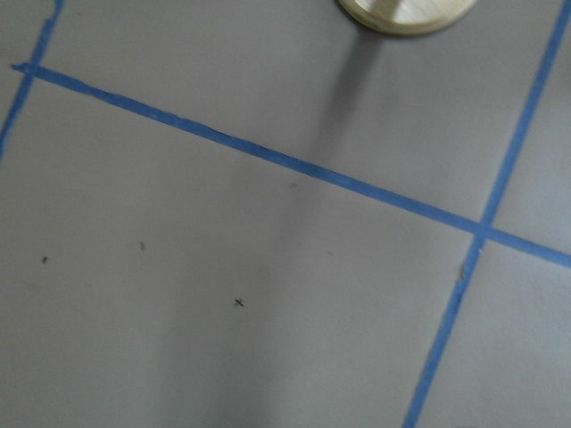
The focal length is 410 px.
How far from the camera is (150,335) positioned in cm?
34.3

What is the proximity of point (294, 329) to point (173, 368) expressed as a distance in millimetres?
106

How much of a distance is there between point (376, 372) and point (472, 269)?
11.5cm

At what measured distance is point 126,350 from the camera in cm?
34.4

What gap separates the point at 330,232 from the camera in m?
0.341

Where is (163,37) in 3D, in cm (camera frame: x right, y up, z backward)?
(-10.3, 14.7, -34.6)

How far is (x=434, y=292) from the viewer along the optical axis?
1.110 ft

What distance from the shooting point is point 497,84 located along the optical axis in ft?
1.113

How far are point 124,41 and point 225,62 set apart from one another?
3.44 inches

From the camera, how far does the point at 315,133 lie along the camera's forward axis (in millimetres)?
342

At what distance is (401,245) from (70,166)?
28.5 centimetres

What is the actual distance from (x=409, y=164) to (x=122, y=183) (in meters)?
0.239

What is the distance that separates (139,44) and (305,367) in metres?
0.304

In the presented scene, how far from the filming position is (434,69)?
341mm

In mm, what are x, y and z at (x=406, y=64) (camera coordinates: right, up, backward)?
(99, 123, -341)

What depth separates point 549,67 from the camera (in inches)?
13.33

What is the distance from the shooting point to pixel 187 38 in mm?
346

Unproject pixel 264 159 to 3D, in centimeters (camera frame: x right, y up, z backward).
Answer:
(-1.8, 4.4, -34.3)
